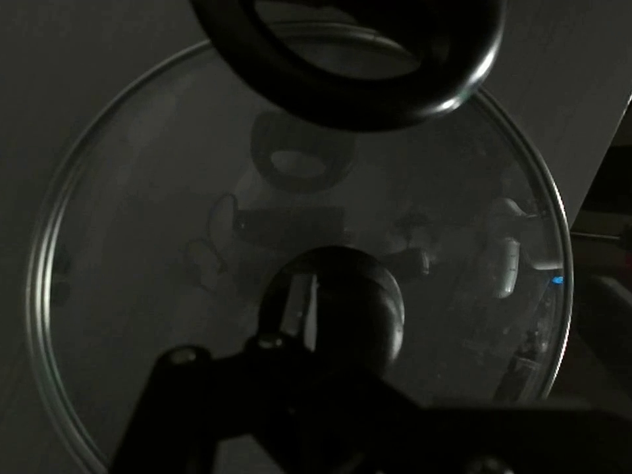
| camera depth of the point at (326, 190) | 22.8 centimetres |
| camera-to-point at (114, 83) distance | 21.9 centimetres |
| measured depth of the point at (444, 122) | 23.0 centimetres |
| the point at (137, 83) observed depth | 21.7 centimetres |
